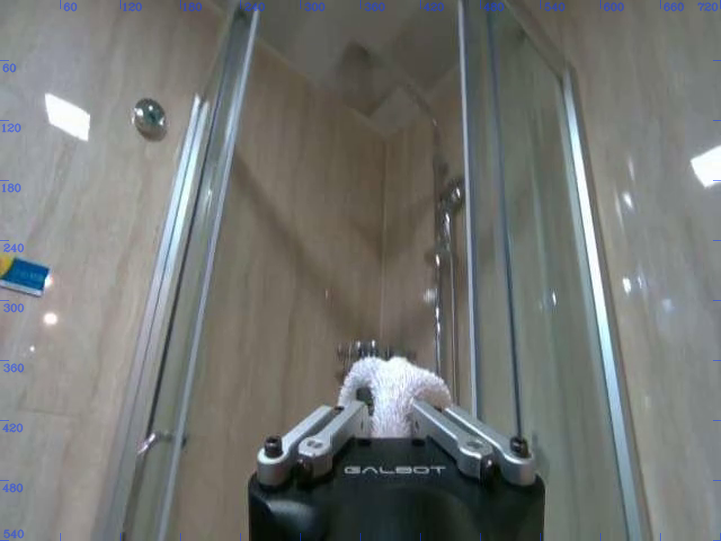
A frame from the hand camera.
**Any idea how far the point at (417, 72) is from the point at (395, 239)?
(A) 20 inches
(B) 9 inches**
A

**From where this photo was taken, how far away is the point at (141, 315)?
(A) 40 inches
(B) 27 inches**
A

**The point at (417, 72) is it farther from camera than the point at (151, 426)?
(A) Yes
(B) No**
A

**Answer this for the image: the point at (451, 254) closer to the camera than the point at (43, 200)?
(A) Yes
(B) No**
B

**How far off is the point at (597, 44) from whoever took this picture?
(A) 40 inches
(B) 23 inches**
A

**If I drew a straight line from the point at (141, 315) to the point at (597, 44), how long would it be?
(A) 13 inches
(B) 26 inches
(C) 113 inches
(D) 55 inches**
D

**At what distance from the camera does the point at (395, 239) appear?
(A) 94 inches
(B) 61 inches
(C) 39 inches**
B

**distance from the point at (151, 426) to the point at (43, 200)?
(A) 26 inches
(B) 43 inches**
A

